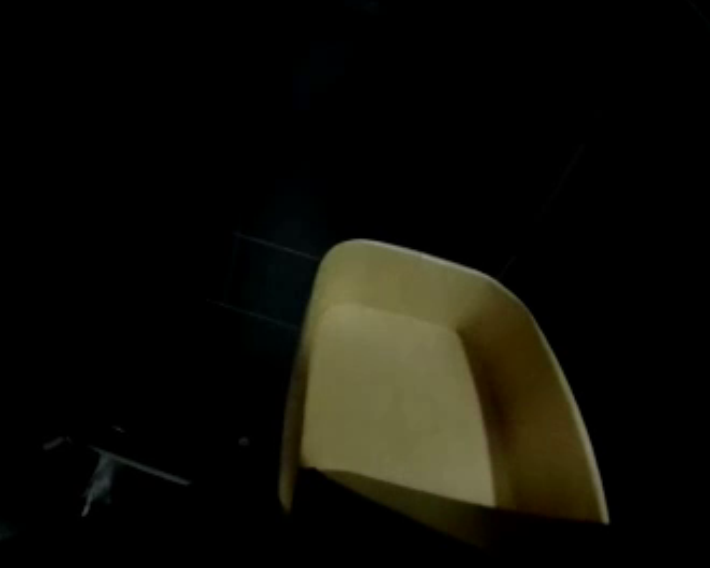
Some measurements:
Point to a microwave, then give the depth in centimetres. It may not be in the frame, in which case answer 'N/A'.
N/A

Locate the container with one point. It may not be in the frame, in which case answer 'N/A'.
(437, 401)

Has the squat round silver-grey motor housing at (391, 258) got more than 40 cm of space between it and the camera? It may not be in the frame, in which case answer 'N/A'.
N/A

